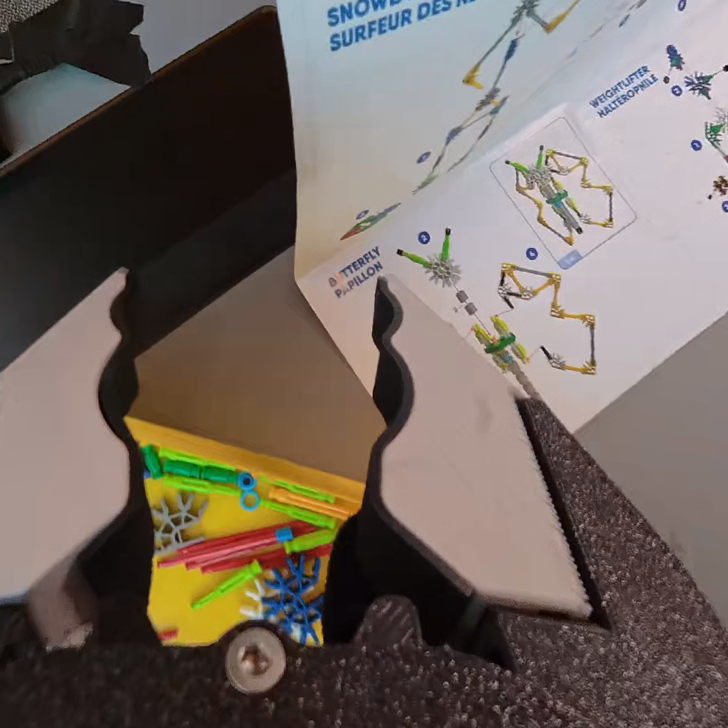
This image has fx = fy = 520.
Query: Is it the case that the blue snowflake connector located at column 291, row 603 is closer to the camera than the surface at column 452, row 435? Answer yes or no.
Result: no
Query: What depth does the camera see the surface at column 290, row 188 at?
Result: 26.7 centimeters
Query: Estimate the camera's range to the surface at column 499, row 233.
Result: 29.5 centimeters
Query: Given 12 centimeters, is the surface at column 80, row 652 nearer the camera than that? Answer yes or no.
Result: yes
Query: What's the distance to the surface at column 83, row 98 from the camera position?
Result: 24.0 centimeters
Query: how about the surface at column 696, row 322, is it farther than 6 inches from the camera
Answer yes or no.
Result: yes
